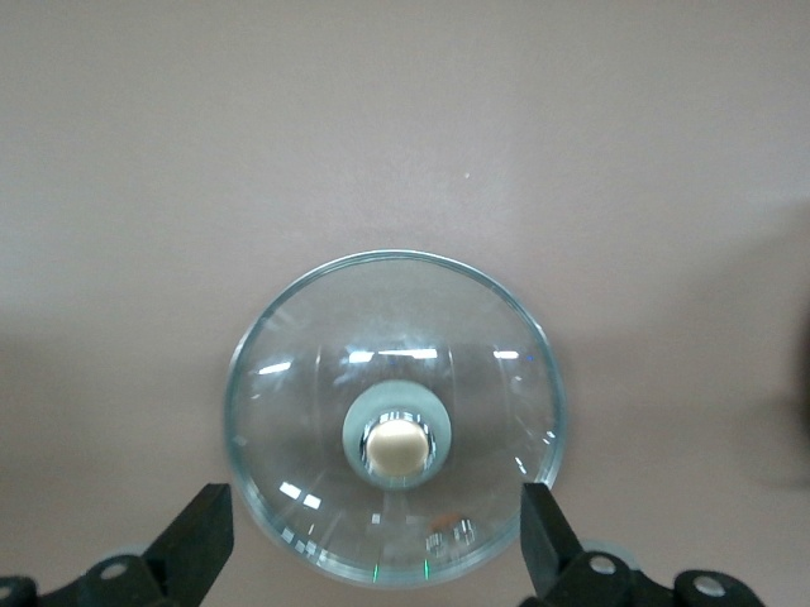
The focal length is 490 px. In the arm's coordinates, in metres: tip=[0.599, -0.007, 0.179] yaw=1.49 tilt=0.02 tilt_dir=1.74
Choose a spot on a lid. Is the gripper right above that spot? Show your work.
Lid: pixel (392, 417)
Where the gripper would land: (388, 382)
Gap right in the picture ≈ 0.002 m
Gap up in the picture ≈ -0.018 m
Picture right, in the arm's axes = (cos(yaw), sin(yaw)) = (cos(1.49), sin(1.49)) = (0.081, 0.997)
Picture up, in the arm's axes = (-sin(yaw), cos(yaw)) = (-0.997, 0.081)
Move = gap right × picture right + gap up × picture up = 0.002 × (0.081, 0.997) + (-0.018) × (-0.997, 0.081) = (0.018, 0.001) m
New position = tip + move = (0.599, -0.007) + (0.018, 0.001) = (0.617, -0.006) m
Distance to move = √(0.018² + 0.001²) = 0.018 m
Lined up (within 0.02 m)? 0.018 < 0.02, so yes
